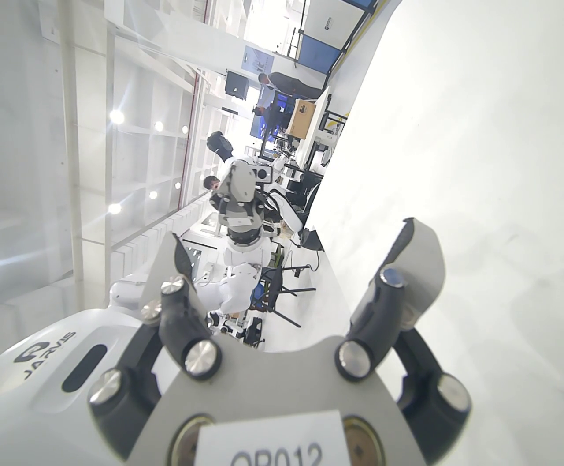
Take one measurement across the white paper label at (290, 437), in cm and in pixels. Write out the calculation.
Real span ≈ 3.3 cm
Edges: (198, 437), (345, 437)
Apparent span = 345 - 198 = 147 px
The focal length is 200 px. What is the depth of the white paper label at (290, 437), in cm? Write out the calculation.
Distance from the camera = focal length × real span / apparent span = 200 × 3.3 / 147 = 4.5 cm
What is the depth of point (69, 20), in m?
2.64
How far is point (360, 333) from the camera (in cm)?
6.7
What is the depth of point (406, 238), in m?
0.09
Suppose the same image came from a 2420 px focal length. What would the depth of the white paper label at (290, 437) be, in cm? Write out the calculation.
Distance from the camera = focal length × real span / apparent span = 2420 × 3.3 / 147 = 54.3 cm
